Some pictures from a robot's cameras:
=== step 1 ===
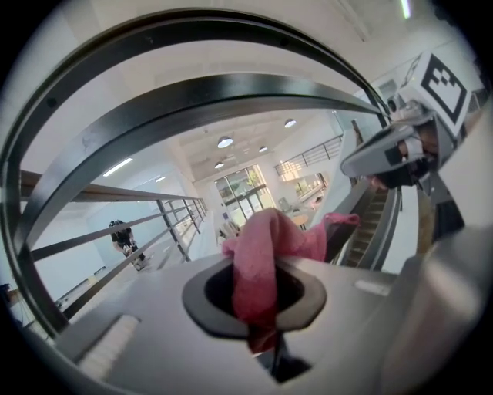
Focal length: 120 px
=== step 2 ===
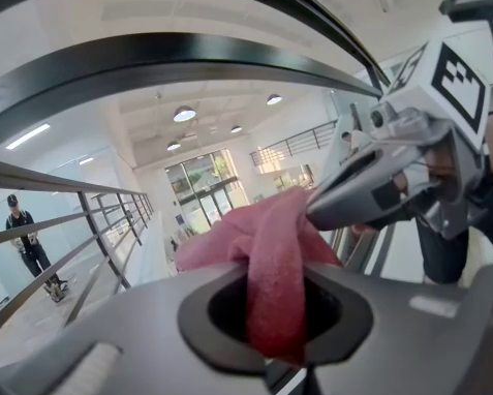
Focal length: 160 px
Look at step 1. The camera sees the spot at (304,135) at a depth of 5.21 m.
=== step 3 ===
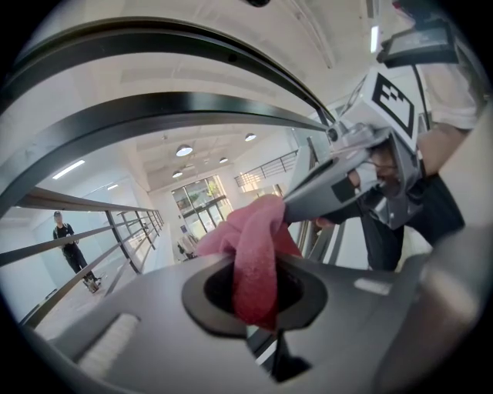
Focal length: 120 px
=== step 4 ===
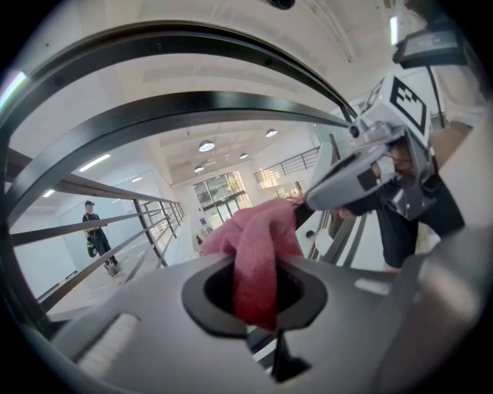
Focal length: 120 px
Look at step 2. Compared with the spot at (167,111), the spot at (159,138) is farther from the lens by 1.62 m.
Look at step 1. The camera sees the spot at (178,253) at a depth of 1.10 m.
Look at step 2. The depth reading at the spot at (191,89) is 3.73 m.
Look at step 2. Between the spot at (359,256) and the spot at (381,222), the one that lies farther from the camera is the spot at (359,256).
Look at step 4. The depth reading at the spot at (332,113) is 3.62 m.
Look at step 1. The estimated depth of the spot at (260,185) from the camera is 7.93 m.
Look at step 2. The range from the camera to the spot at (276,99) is 4.25 m.
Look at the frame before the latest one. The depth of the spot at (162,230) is 3.58 m.
